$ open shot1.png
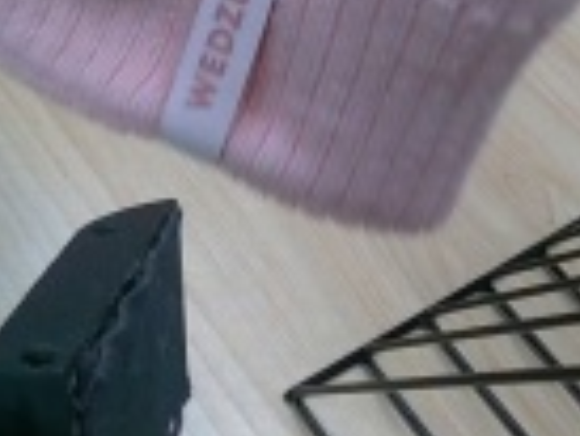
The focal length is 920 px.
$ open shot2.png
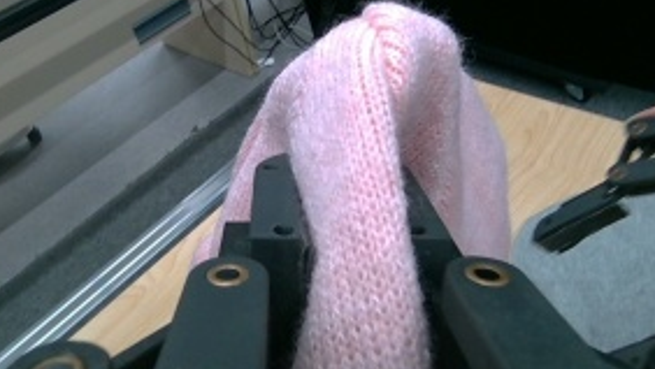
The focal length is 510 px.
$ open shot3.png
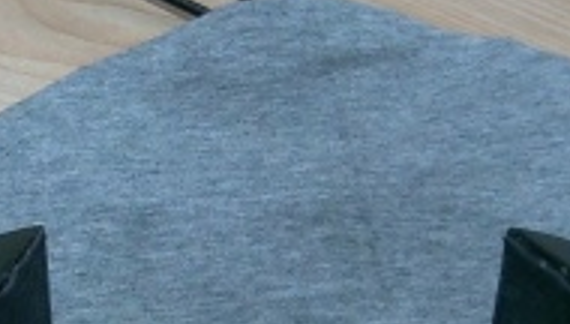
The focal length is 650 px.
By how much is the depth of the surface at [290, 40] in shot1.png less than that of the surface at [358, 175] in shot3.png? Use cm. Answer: 3.3
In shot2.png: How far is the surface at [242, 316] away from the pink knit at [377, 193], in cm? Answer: 3.1
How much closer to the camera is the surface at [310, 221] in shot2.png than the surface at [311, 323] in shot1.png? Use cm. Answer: 27.0
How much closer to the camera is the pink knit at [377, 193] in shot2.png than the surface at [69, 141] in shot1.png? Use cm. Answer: 31.5
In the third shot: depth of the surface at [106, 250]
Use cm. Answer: 13.5
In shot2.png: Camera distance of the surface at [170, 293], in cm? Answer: 53.5
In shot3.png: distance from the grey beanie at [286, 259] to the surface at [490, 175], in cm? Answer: 5.0
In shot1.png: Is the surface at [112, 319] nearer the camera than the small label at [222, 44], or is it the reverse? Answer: surface at [112, 319]
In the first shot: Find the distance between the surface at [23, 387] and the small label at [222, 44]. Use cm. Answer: 6.1
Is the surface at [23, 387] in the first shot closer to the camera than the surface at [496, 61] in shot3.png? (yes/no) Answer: yes
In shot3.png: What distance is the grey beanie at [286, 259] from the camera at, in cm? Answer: 13.7
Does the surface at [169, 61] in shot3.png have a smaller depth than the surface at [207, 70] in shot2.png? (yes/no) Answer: yes
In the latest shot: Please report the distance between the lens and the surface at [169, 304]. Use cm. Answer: 13.0
